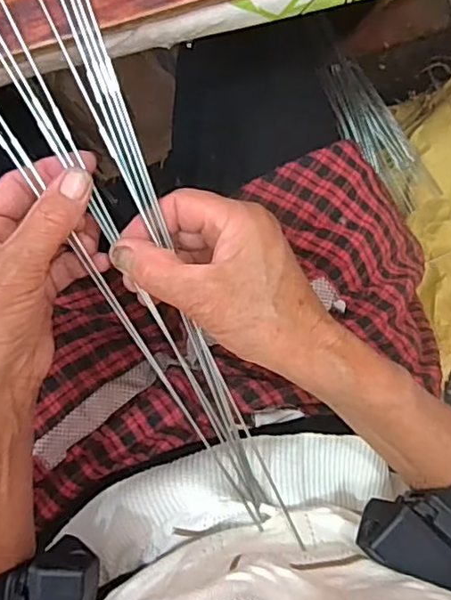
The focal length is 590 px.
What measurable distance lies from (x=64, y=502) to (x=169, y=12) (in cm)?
32.7

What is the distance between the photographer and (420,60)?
1055mm

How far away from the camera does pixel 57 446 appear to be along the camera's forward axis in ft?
1.343

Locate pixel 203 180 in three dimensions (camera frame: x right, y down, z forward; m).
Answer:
(-0.018, -0.101, 0.482)

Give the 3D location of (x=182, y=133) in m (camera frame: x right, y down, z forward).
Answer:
(-0.037, -0.146, 0.499)

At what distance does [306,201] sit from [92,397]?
212mm

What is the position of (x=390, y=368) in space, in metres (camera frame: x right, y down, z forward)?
(0.086, 0.034, 0.309)

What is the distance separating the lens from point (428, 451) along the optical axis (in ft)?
1.032

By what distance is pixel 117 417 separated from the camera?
41.8 centimetres

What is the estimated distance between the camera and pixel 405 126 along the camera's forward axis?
99.7cm

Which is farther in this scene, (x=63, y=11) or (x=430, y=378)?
(x=430, y=378)

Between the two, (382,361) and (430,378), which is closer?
(382,361)

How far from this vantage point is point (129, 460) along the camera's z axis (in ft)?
1.370

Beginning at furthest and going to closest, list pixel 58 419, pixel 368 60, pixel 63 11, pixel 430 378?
1. pixel 368 60
2. pixel 430 378
3. pixel 58 419
4. pixel 63 11

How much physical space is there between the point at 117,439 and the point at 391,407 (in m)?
0.200

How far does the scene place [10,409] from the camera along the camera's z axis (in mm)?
309

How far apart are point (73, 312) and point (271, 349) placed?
0.653 ft

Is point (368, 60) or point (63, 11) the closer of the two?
point (63, 11)

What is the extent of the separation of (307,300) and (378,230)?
6.87 inches

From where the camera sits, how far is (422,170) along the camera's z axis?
0.961 meters

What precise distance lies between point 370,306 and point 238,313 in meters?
0.175

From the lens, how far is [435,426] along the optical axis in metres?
0.309

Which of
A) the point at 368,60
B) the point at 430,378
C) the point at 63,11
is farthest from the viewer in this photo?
the point at 368,60
